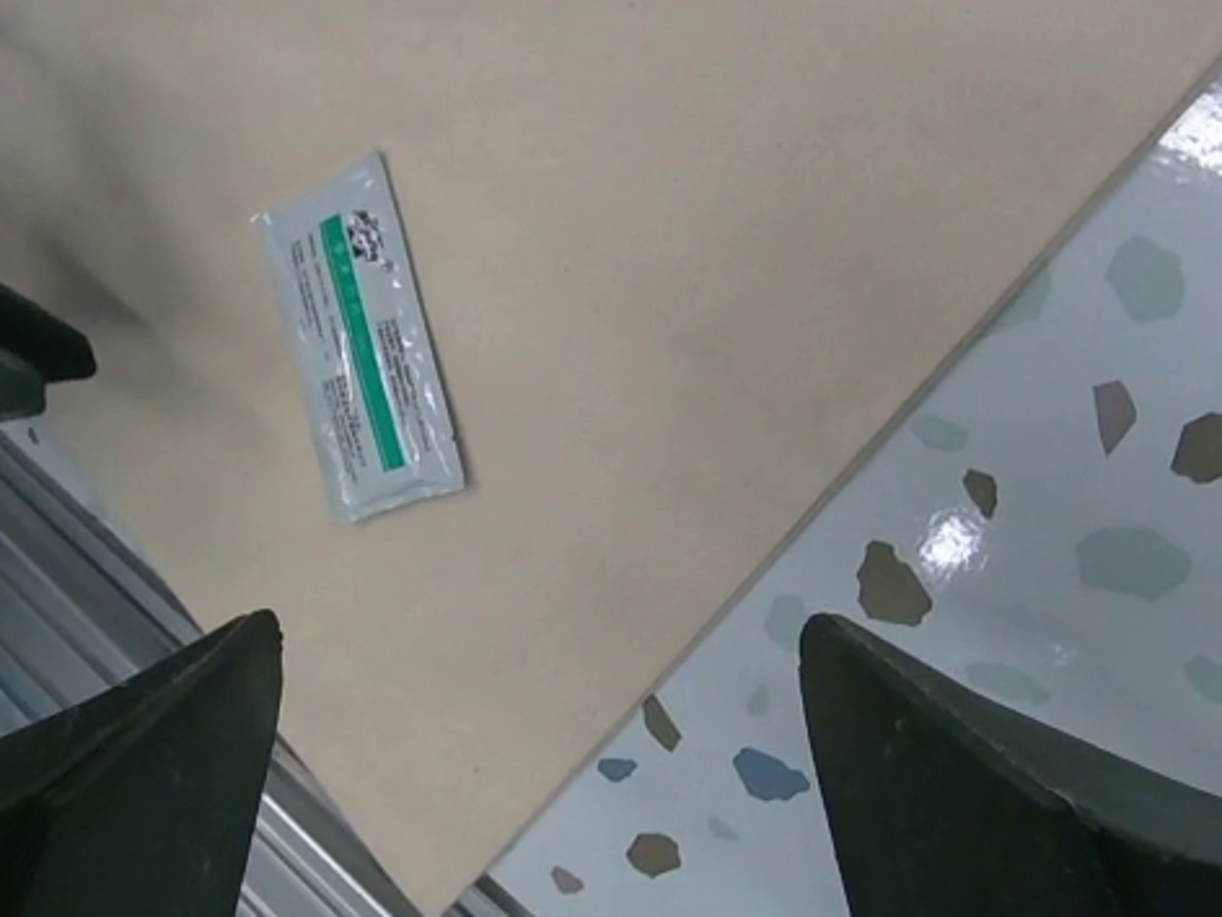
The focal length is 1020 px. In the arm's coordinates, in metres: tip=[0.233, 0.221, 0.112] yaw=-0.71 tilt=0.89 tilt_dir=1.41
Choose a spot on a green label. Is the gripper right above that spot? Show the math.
Green label: at (335, 242)
Spot straight below the gripper: (777, 542)
Error right in the picture ≈ -0.129 m
Error up in the picture ≈ 0.074 m
Picture right, in the arm's axes = (cos(yaw), sin(yaw)) = (cos(-0.71), sin(-0.71)) = (0.758, -0.652)
Picture up, in the arm's axes = (-sin(yaw), cos(yaw)) = (0.652, 0.758)
Move = error right × picture right + error up × picture up = -0.129 × (0.758, -0.652) + 0.074 × (0.652, 0.758) = (-0.050, 0.140) m
Goal = tip + move = (0.233, 0.221) + (-0.050, 0.140) = (0.183, 0.361) m
Distance to move = √((-0.050)² + 0.140²) = 0.149 m
Lined up (within 0.02 m)? 0.149 ≥ 0.02, so no
